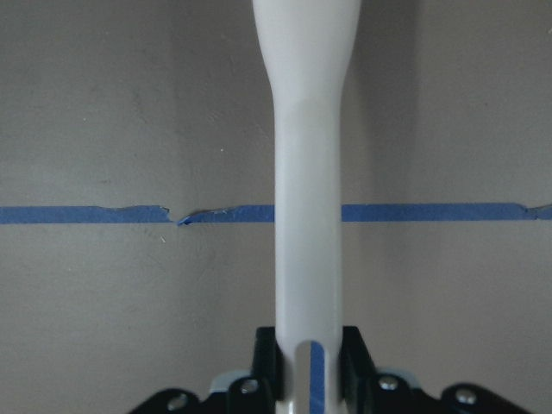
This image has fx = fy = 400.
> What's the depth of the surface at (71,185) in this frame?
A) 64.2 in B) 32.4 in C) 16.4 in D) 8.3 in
D) 8.3 in
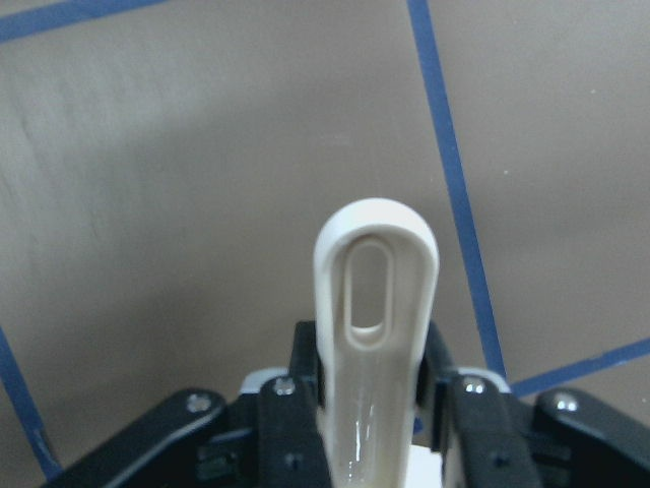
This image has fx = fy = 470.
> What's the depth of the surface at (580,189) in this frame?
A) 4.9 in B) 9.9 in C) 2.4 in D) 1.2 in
B) 9.9 in
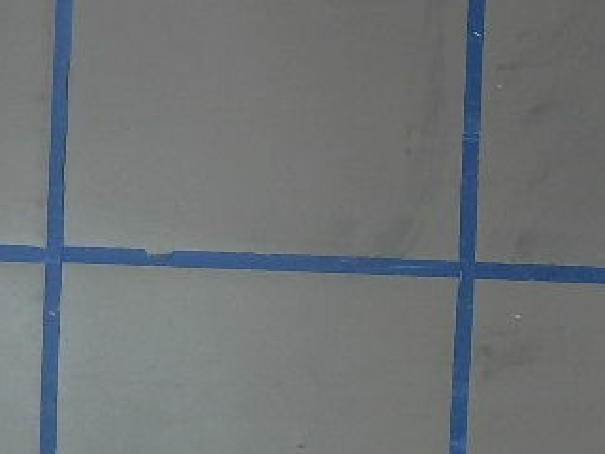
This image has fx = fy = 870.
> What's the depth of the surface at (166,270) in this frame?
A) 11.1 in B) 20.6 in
B) 20.6 in
